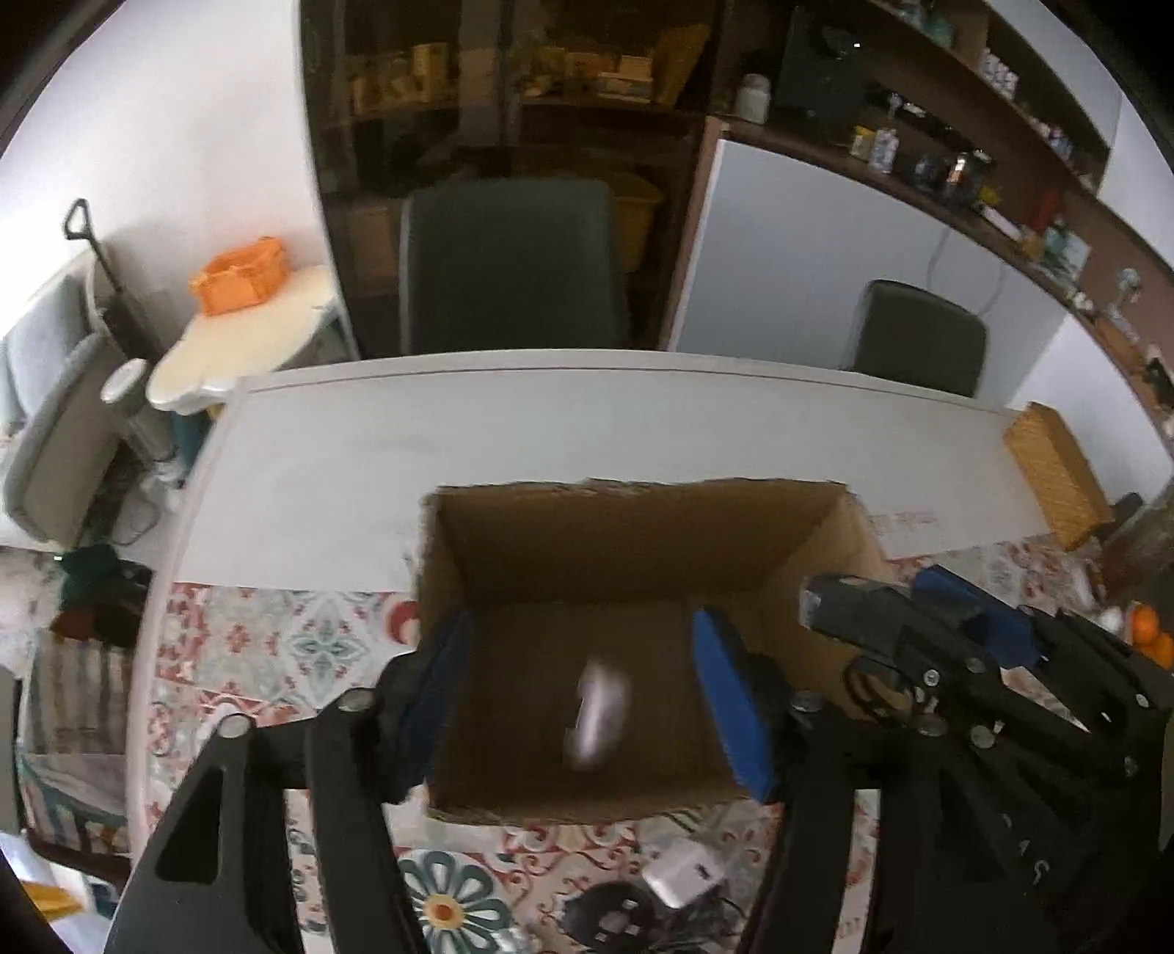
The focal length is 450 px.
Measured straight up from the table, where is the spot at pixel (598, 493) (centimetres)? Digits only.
15.1
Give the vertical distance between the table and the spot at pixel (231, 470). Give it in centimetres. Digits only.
0.0
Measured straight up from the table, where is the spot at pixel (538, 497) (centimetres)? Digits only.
14.8
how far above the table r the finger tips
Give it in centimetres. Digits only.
19.9
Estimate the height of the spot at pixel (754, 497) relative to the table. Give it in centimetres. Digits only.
14.6
